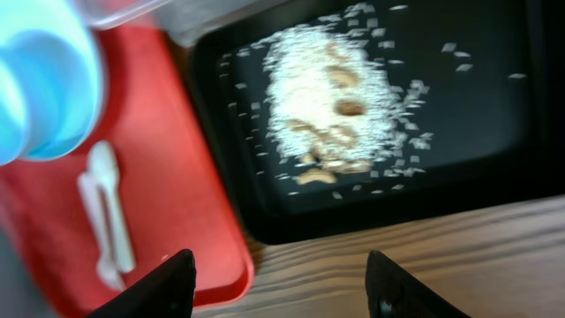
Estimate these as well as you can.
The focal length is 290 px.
Along the gripper's pointing direction, the red tray at x=177, y=208 lies ahead of the fingertips by 19 cm.
The estimated depth of the black tray at x=491, y=115 from the camera is 23 cm.
Laterally, the red tray at x=177, y=208 lies away from the gripper tips by 11 cm to the left.
For the fingers to line up with the black tray at x=491, y=115, the hand should shift 17 cm to the right.
